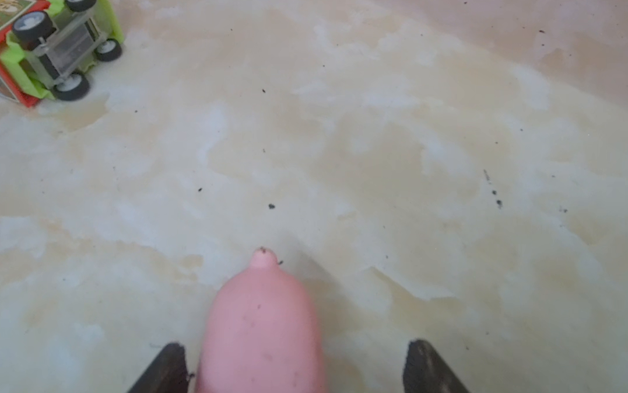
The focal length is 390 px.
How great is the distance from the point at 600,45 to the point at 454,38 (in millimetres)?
70

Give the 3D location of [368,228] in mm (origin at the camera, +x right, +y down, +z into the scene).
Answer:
(18, 9, 137)

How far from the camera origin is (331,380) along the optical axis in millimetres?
115

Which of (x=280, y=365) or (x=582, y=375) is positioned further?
(x=582, y=375)

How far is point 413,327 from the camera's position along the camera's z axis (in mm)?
123

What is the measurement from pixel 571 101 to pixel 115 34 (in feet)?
0.663

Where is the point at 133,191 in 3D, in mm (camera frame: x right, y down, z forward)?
(-64, -2, 136)

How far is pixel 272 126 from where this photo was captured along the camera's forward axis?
15.4cm

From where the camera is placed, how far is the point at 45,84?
0.464 ft

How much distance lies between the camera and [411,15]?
191 millimetres

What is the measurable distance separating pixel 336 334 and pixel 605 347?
7.8cm

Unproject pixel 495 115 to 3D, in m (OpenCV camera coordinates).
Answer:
(0.075, -0.032, 0.164)

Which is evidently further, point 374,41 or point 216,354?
point 374,41

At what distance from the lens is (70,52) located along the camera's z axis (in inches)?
5.69

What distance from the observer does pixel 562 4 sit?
20.2 cm

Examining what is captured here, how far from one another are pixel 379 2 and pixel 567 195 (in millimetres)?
119

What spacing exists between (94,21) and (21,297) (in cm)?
10.2

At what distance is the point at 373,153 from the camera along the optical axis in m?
0.151

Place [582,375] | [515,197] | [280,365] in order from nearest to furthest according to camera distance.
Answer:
[280,365], [582,375], [515,197]

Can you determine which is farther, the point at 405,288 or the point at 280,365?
the point at 405,288

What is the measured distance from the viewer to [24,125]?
0.477ft

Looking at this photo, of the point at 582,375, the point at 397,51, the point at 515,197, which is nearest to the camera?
the point at 582,375

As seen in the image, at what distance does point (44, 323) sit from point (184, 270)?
1.62 inches
